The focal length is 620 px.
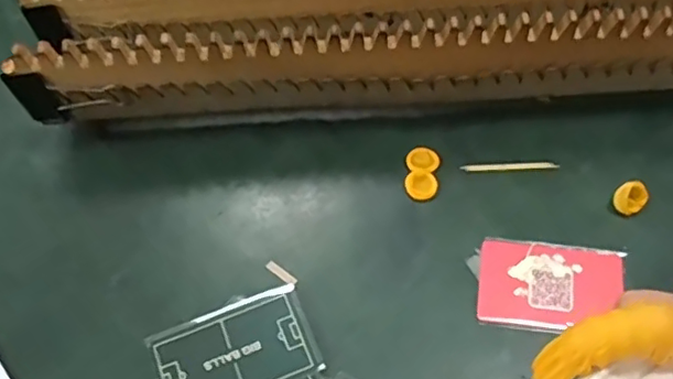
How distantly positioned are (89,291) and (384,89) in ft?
0.723

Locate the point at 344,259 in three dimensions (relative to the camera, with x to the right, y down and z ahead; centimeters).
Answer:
(0.5, 4.3, 37.8)

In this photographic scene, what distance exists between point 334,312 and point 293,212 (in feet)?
0.251

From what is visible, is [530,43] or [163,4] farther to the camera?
[163,4]

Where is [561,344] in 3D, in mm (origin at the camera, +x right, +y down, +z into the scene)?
(81, 55, 211)

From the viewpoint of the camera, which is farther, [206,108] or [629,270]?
[206,108]

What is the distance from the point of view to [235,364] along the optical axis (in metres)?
0.344

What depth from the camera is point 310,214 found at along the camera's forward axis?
39.9 cm

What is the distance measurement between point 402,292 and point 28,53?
10.15 inches

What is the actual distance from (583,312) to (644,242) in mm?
67

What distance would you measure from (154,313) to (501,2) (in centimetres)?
29.8

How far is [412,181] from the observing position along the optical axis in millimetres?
404

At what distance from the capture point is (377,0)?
420 millimetres

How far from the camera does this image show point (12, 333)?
36.8 cm

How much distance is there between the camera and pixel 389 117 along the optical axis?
0.434m

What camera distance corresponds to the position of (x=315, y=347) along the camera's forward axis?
0.346m

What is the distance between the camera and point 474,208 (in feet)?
1.296

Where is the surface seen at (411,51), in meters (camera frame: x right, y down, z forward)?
(0.046, -0.082, 0.382)

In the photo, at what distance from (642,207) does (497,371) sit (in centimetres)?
14.6

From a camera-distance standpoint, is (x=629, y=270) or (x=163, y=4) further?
(x=163, y=4)

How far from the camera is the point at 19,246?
0.400m
